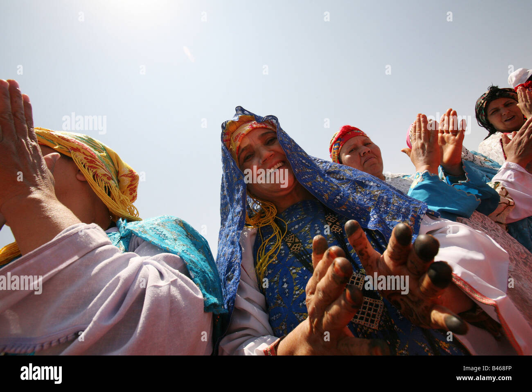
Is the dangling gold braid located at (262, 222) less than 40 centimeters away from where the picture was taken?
No.
